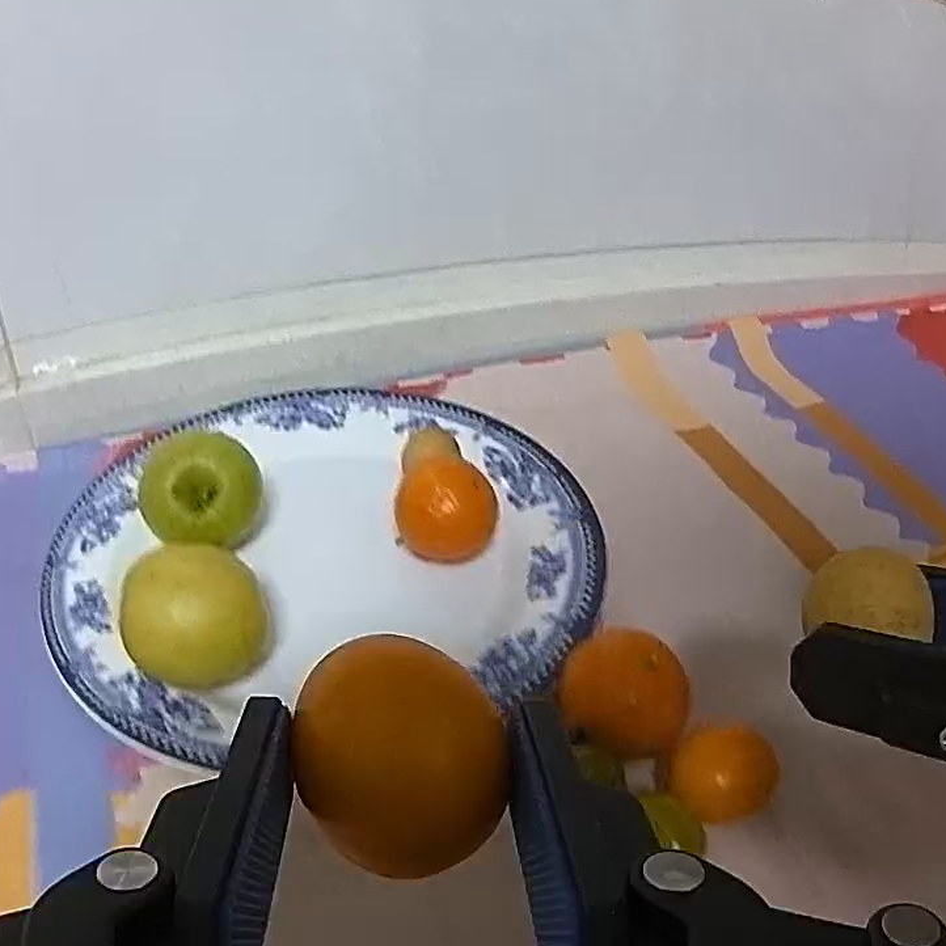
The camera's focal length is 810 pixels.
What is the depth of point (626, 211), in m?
0.409
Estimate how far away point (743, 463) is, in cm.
36.8
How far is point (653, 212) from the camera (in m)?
0.415
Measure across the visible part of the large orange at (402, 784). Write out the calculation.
True span ~ 3.6 cm
Edge pixels: (402, 634), (402, 879)
Apparent span = 879 - 634 = 245 px
